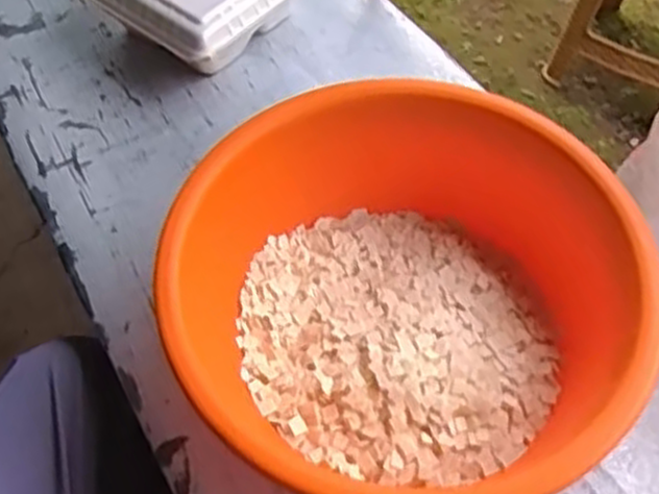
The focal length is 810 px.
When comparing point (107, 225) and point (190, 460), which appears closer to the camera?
point (190, 460)

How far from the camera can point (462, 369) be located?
22.25 inches

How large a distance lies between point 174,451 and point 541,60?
5.451 feet

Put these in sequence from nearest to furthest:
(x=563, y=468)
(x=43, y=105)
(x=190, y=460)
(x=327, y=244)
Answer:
(x=563, y=468) → (x=190, y=460) → (x=327, y=244) → (x=43, y=105)

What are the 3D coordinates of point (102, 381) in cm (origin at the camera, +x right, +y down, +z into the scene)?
(-18.3, 10.8, 65.5)

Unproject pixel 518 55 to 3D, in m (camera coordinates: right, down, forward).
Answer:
(0.462, -0.471, 2.001)

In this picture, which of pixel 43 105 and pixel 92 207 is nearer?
pixel 92 207

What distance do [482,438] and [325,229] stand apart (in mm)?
208

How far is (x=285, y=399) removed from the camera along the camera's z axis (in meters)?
0.58

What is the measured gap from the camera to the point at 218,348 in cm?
51.6

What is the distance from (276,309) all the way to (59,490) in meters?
0.20

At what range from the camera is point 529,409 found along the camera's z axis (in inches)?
22.15

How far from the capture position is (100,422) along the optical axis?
62.8 centimetres

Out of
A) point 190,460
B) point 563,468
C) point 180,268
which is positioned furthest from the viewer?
point 190,460

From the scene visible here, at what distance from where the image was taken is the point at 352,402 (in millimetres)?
563

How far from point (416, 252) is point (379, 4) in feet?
1.04

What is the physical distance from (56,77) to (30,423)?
0.36m

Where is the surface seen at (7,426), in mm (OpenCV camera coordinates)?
(-248, 138, 624)

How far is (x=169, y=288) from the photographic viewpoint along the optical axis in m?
0.52

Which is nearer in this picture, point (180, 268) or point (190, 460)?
point (180, 268)

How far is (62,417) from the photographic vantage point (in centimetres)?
63.2

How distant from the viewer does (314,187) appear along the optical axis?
2.082ft

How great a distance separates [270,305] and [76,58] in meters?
0.38
